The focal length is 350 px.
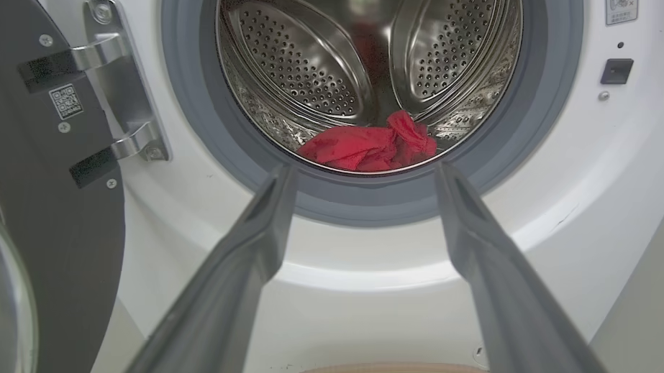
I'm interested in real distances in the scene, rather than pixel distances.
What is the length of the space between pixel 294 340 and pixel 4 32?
16.92 inches

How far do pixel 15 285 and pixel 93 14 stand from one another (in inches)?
8.02

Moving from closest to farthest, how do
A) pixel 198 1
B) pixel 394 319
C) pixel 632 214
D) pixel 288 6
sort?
pixel 198 1 < pixel 632 214 < pixel 394 319 < pixel 288 6

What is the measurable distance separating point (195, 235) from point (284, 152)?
13.2 cm

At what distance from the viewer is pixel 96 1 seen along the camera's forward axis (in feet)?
0.886

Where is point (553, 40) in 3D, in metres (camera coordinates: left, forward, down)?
(-0.177, 0.255, -0.116)

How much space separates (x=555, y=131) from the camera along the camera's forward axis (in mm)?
307

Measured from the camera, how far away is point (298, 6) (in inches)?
23.98

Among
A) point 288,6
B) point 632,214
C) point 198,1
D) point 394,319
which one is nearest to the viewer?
point 198,1

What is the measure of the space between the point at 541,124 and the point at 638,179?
0.375 ft

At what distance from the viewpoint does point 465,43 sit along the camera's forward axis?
63.1 centimetres

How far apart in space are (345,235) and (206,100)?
0.654 feet

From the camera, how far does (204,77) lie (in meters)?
0.307

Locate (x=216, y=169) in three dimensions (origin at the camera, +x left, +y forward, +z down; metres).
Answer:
(0.112, 0.360, -0.017)

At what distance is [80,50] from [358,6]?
465 millimetres

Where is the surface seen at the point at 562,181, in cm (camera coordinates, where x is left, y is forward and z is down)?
(-23.3, 33.5, -0.4)

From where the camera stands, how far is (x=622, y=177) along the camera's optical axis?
0.303 metres

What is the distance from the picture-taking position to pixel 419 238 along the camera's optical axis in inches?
15.59

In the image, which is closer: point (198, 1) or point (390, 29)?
point (198, 1)

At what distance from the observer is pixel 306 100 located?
728mm

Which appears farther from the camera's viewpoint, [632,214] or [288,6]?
[288,6]

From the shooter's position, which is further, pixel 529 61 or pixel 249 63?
pixel 249 63

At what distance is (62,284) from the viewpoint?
0.281m
